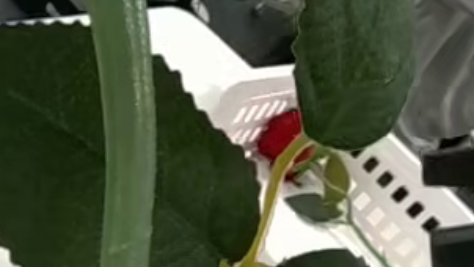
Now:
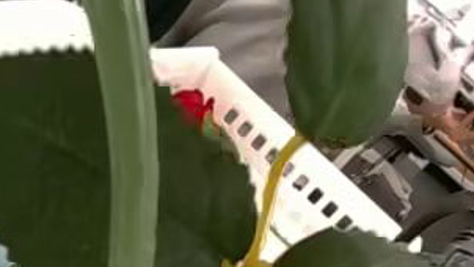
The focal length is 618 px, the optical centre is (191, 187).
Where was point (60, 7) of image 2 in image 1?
[173, 16]
